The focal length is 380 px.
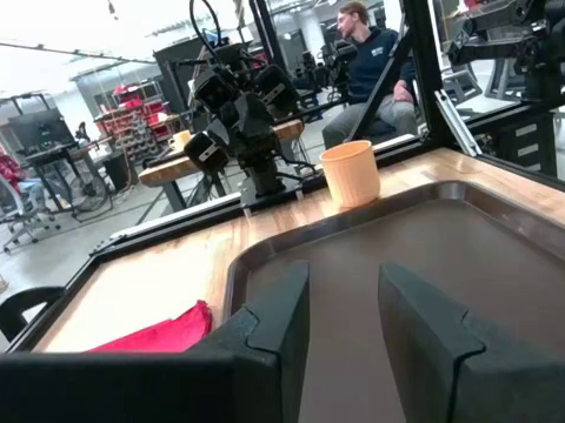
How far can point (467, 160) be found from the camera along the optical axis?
64.0cm

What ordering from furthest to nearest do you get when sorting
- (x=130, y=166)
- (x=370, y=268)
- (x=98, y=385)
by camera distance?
(x=130, y=166)
(x=370, y=268)
(x=98, y=385)

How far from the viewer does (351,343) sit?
0.335m

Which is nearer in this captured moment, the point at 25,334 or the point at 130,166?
the point at 25,334

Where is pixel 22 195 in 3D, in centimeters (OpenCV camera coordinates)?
(-279.9, -17.1, 434.3)

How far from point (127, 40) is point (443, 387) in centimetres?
561.2

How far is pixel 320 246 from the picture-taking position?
0.528 metres

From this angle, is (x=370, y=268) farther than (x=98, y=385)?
Yes

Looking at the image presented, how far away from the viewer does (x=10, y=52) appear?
4723mm

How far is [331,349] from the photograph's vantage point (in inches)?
13.28

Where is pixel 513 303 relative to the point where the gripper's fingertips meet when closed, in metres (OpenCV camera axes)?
(0.178, 0.059, 0.199)

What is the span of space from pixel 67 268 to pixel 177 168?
7.251 ft

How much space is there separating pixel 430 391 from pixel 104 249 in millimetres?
827

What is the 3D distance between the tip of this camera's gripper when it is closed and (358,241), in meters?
0.406

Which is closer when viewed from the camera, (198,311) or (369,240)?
(198,311)

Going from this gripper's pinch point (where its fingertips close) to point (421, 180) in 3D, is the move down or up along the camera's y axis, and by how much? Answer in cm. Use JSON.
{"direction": "up", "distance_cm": 7.3}

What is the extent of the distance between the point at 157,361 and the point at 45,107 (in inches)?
228.23

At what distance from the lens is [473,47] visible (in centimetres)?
86.7

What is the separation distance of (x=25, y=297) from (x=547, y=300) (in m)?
0.701

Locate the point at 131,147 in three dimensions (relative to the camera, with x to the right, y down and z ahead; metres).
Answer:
(-1.978, -0.844, 5.193)

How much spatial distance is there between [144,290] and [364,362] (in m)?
0.395

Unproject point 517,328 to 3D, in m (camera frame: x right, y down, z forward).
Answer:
(0.184, 0.092, 0.282)

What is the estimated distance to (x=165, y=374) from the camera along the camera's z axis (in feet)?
0.116

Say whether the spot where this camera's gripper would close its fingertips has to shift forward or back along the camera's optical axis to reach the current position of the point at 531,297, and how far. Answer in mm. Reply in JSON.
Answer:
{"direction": "forward", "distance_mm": 198}

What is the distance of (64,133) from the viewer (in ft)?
15.821

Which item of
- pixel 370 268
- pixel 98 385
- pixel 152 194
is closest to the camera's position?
pixel 98 385

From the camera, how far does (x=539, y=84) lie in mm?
716
